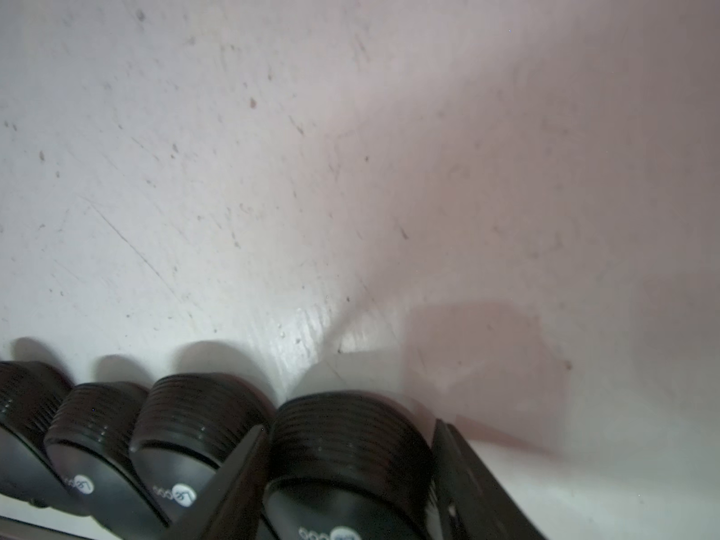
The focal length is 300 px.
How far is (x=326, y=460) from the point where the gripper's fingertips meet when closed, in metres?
0.012

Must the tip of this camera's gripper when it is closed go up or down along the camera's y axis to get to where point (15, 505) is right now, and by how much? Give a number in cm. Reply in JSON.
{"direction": "down", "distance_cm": 13.7}

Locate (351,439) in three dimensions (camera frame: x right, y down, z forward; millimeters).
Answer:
(-3, 47, 89)

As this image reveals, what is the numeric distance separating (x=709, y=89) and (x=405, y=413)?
0.368 ft

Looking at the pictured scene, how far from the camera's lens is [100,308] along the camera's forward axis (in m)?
0.140

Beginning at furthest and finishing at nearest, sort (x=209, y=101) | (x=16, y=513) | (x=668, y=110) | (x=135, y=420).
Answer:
1. (x=16, y=513)
2. (x=135, y=420)
3. (x=209, y=101)
4. (x=668, y=110)

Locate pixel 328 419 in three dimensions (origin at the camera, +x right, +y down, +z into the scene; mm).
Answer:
(-10, 43, 94)

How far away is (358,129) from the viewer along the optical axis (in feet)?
0.282

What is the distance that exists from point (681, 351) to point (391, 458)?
0.082 metres

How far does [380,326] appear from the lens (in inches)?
4.07

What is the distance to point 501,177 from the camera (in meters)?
0.080

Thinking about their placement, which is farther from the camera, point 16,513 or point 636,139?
point 16,513

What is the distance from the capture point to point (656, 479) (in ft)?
0.303

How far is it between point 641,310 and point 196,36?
145 mm

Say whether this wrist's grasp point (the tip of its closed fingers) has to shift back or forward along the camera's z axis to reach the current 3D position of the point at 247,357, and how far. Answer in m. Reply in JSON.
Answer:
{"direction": "forward", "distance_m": 0.029}

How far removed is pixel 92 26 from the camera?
0.100 metres

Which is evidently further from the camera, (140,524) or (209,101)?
(140,524)

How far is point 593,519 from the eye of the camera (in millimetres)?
102

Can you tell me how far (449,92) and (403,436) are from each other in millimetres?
92

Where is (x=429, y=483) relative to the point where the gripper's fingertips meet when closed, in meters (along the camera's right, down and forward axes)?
(0.022, 0.012, 0.001)

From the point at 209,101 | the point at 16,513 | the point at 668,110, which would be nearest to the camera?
the point at 668,110

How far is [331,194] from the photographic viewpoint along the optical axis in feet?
0.306

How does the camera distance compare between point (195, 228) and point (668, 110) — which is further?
point (195, 228)

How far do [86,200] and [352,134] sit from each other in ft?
0.380

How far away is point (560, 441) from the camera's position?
9.7 cm

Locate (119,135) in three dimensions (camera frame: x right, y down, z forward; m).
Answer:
(-0.087, -0.045, 0.108)
